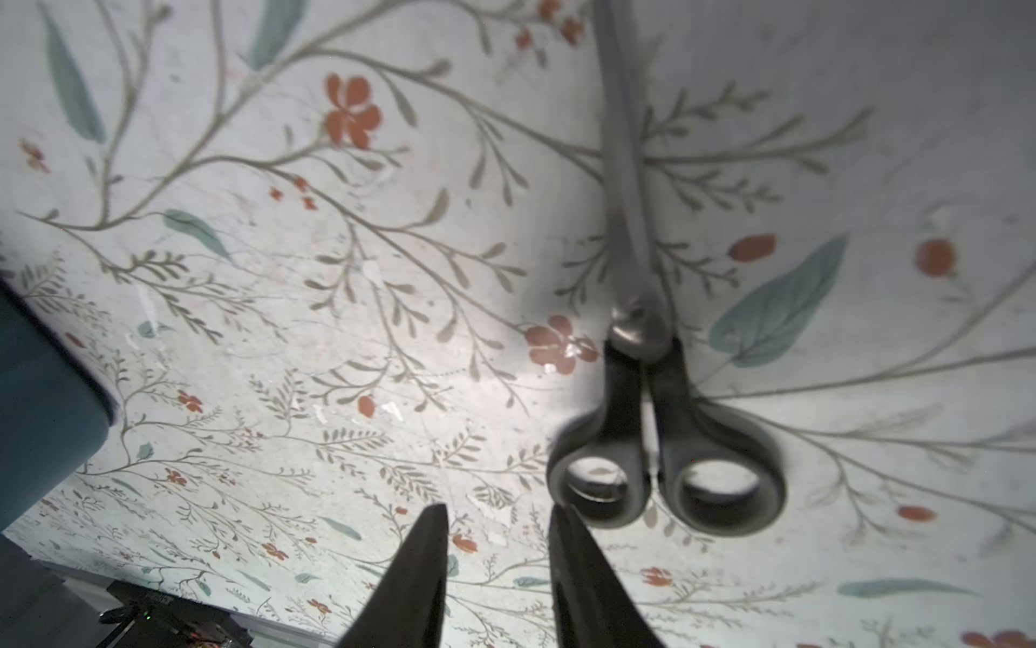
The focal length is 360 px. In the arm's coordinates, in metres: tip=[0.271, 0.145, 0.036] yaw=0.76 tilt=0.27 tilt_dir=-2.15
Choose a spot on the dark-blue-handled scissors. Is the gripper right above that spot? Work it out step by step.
Dark-blue-handled scissors: at (602, 437)
Where the gripper would land: (530, 430)
Offset right in the picture: about 0.022 m
Offset up in the picture: about 0.011 m
Picture right, in the arm's axes = (cos(yaw), sin(yaw)) = (cos(0.76), sin(0.76)) = (0.725, 0.689)
Picture up, in the arm's axes = (-sin(yaw), cos(yaw)) = (-0.689, 0.725)
Move = offset right * picture right + offset up * picture up = 0.022 * (0.725, 0.689) + 0.011 * (-0.689, 0.725) = (0.008, 0.023) m
Goal = tip + move = (0.271, 0.145) + (0.008, 0.023) = (0.279, 0.168) m
Length of the move = sqrt(0.008^2 + 0.023^2) = 0.024 m
Lined up (within 0.02 m)? 0.024 >= 0.02, so no
